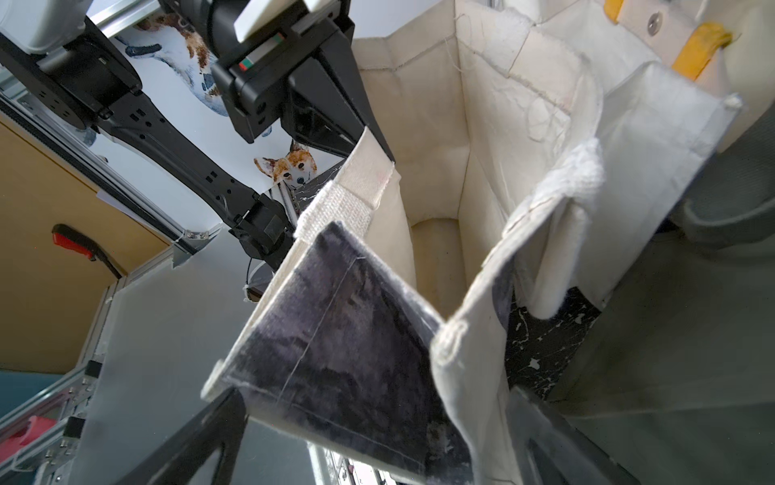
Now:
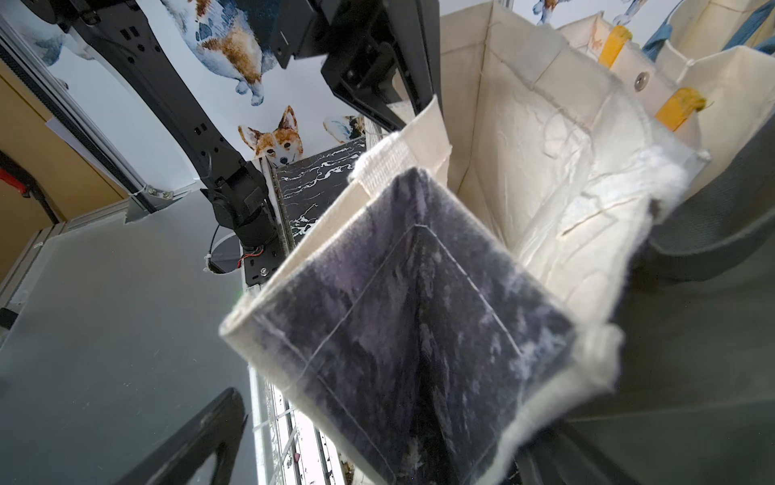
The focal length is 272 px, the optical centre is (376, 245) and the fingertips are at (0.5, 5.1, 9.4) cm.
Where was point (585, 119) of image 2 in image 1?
[563, 101]
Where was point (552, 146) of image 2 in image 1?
[538, 131]
